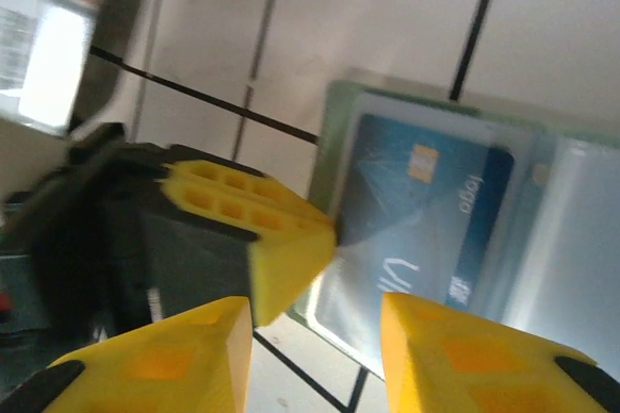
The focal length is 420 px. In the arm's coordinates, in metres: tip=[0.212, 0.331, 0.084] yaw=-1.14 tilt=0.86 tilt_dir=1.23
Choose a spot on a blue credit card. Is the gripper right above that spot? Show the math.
Blue credit card: pixel (424, 190)
Going straight down, the gripper lands at: (426, 278)
Error right in the picture: about 0.001 m
Error up in the picture: about 0.029 m
Picture right, in the arm's axes = (cos(yaw), sin(yaw)) = (cos(-1.14), sin(-1.14)) = (0.418, -0.909)
Picture up, in the arm's axes = (-sin(yaw), cos(yaw)) = (0.909, 0.418)
Move = error right * picture right + error up * picture up = 0.001 * (0.418, -0.909) + 0.029 * (0.909, 0.418) = (0.027, 0.011) m
New position = tip + move = (0.212, 0.331) + (0.027, 0.011) = (0.239, 0.342) m
Distance to move = sqrt(0.027^2 + 0.011^2) = 0.029 m
Lined up (within 0.02 m)? 0.029 >= 0.02, so no
